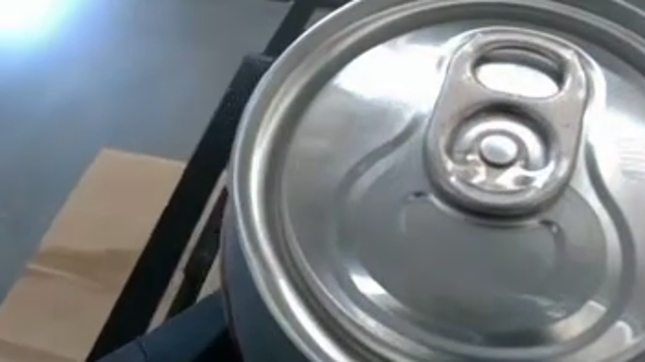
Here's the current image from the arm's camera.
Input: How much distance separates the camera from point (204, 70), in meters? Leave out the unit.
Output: 1.65
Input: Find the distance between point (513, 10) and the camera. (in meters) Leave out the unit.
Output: 0.09
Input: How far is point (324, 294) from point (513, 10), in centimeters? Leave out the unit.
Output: 5
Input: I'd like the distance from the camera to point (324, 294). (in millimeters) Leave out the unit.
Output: 71
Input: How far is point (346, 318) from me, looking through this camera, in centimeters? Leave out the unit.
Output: 7
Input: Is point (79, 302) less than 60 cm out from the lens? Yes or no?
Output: yes
